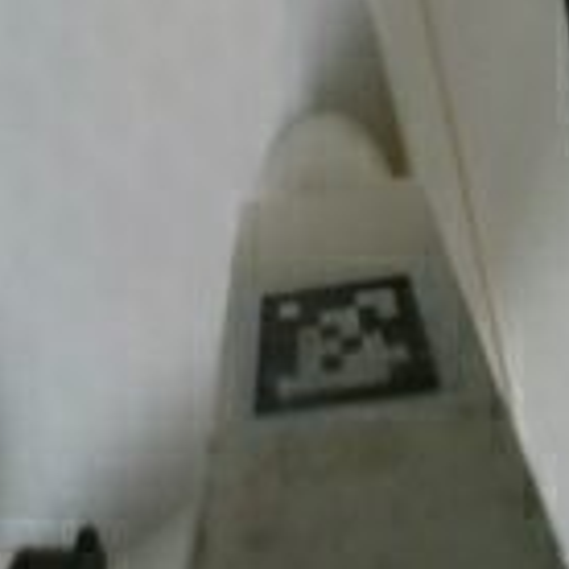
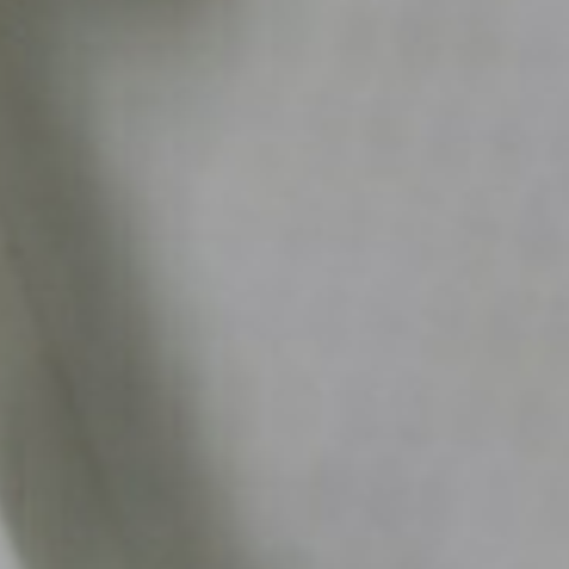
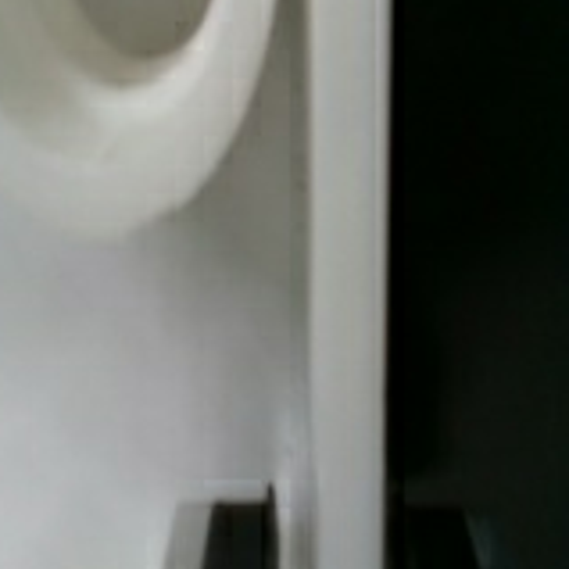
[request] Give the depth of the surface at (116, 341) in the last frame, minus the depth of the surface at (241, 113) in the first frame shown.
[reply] -1.9 inches
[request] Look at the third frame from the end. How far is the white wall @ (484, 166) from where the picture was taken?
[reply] 4.2 inches
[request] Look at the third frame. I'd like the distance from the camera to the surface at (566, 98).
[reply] 3.1 inches
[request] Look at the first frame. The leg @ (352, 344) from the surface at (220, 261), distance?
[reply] 2.5 inches
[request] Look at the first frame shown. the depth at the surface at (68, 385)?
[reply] 5.7 inches
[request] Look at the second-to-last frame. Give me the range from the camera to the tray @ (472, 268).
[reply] 6.2 inches
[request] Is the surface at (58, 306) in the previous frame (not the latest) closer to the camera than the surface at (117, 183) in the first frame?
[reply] no
